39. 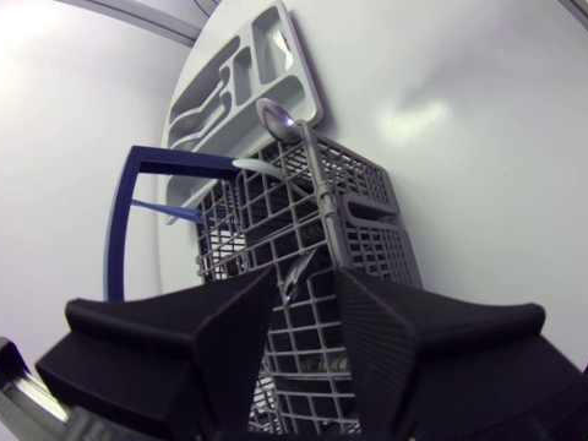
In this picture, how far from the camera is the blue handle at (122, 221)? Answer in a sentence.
The range from the camera to the blue handle at (122, 221) is 127 mm.
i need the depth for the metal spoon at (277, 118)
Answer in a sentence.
Looking through the camera, the metal spoon at (277, 118) is about 158 mm away.
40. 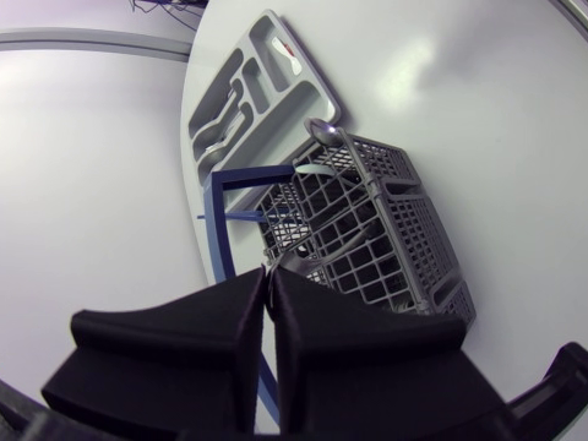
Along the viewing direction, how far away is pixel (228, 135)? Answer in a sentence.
In camera coordinates, pixel (228, 135) has a depth of 532 mm.
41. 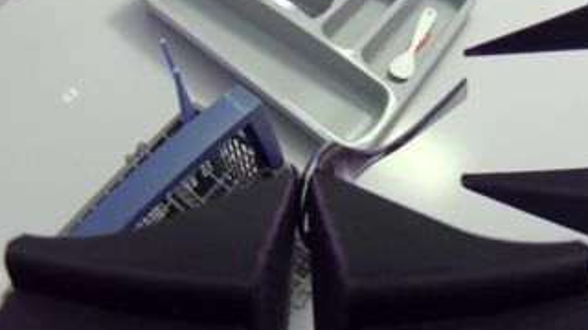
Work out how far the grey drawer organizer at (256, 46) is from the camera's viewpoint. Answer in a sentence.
The grey drawer organizer at (256, 46) appears at a camera distance of 462 mm.
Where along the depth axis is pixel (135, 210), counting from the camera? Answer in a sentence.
Relative to the camera, pixel (135, 210) sits at a depth of 164 mm.
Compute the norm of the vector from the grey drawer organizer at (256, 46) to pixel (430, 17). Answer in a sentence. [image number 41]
The actual distance between the grey drawer organizer at (256, 46) and pixel (430, 17) is close to 219 mm.
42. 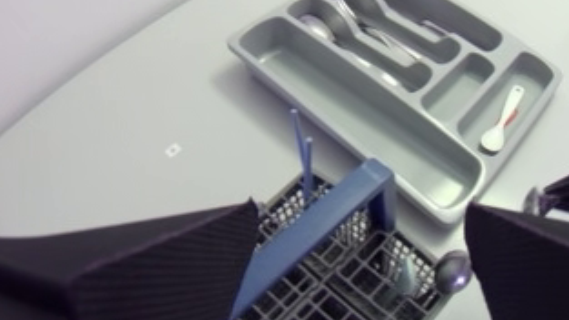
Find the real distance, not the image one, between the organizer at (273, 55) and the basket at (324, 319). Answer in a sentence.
The Euclidean distance from the organizer at (273, 55) to the basket at (324, 319) measures 398 mm.
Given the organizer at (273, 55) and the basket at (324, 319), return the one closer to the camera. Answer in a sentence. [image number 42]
Depth-wise, of the organizer at (273, 55) and the basket at (324, 319), the nearer is the basket.
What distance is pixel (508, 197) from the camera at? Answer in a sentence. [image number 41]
Pixel (508, 197) is at a depth of 137 mm.
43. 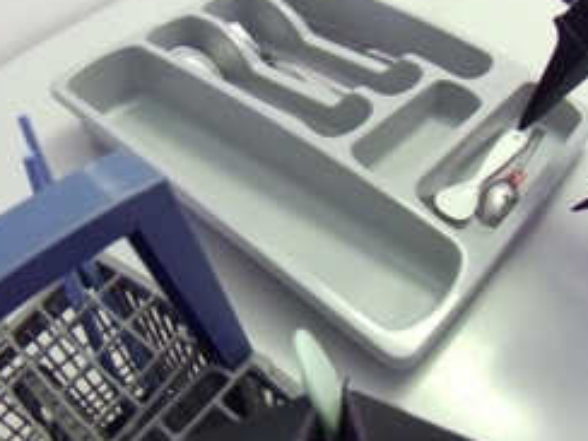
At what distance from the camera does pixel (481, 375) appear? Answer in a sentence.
Looking through the camera, pixel (481, 375) is about 288 mm away.
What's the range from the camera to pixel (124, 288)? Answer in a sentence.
Pixel (124, 288) is at a depth of 196 mm.
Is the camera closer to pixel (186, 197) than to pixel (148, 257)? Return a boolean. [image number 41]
False
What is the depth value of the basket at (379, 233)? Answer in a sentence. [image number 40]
The depth of the basket at (379, 233) is 202 mm.
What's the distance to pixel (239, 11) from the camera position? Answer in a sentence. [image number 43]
The estimated depth of pixel (239, 11) from the camera is 516 mm.
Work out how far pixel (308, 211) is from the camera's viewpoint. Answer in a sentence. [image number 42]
In camera coordinates, pixel (308, 211) has a depth of 201 mm.
